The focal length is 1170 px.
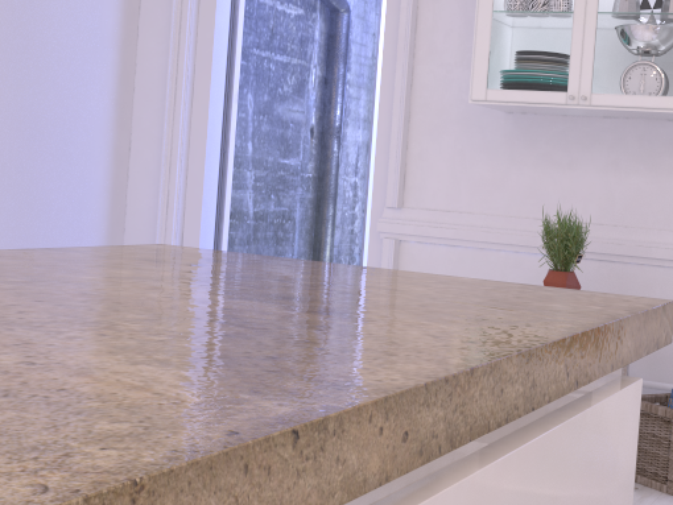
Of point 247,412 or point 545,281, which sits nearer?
point 247,412

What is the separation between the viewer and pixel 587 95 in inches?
157

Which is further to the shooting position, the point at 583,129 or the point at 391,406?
the point at 583,129

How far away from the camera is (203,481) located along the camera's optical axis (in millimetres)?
436

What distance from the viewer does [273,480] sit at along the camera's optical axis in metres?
0.48

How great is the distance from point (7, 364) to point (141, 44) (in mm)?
4880

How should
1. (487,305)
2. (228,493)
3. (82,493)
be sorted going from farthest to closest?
1. (487,305)
2. (228,493)
3. (82,493)

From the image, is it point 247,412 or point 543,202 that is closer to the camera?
point 247,412

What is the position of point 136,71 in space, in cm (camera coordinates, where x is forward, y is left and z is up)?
(534, 90, 82)

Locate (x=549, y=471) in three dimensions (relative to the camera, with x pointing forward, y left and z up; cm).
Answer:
(84, -15, -16)

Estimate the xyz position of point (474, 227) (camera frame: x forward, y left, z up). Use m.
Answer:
(4.58, -0.54, 0.10)

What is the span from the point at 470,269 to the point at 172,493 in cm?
424

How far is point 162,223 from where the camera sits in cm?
525

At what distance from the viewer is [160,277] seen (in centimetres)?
108

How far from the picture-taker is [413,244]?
4728 mm

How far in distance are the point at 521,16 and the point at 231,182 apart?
6.01 ft

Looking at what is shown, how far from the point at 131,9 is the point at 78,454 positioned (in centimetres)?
504

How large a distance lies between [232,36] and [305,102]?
51 cm

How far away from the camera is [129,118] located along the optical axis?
5.34 m

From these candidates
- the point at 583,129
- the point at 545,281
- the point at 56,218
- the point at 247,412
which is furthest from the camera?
the point at 56,218

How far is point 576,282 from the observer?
395 cm

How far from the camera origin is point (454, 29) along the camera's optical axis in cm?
462

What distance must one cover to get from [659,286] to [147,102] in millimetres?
2430
